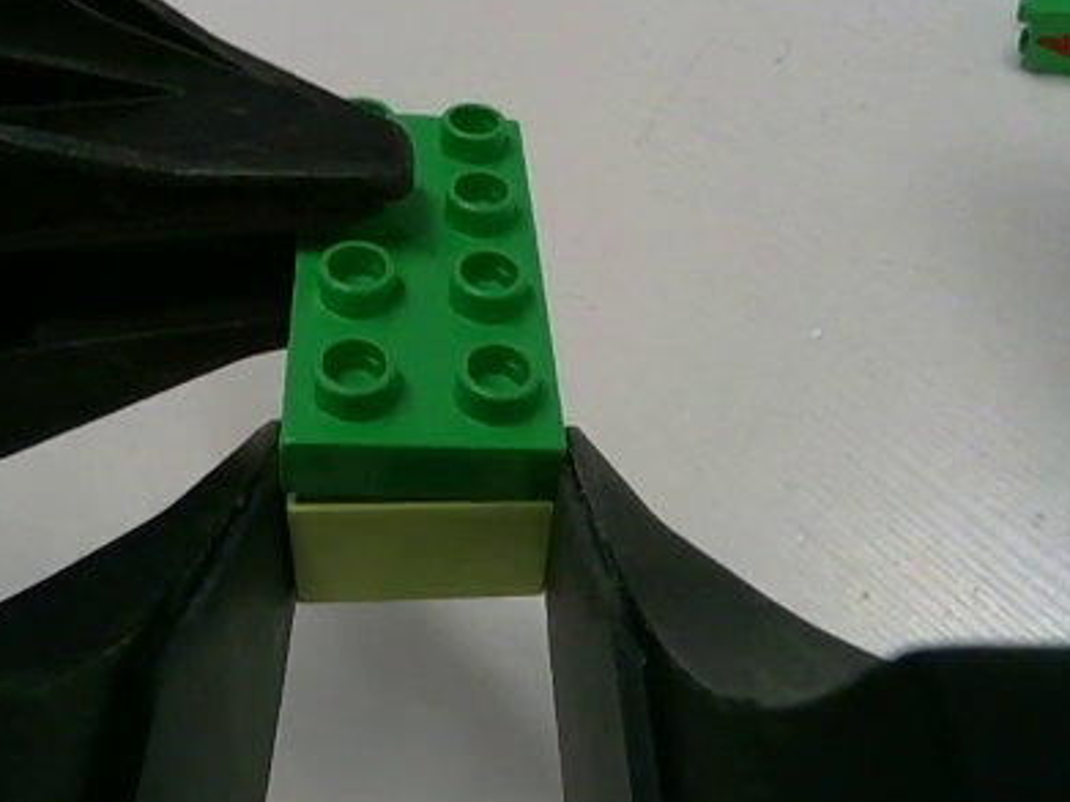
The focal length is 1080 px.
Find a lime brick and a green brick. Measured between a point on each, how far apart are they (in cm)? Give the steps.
Lime brick: pixel (357, 551), depth ≈ 12.8 cm
Green brick: pixel (420, 398), depth ≈ 12.3 cm
Difference across the image ≈ 2.0 cm
Depth difference = 12.8 − 12.3 = 0.5 cm
Total distance = √(difference across the image² + depth difference²) = √(2.0² + 0.5²) = 2.1 cm
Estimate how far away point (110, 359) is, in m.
0.149
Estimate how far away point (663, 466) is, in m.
0.362
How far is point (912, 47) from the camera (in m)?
0.401
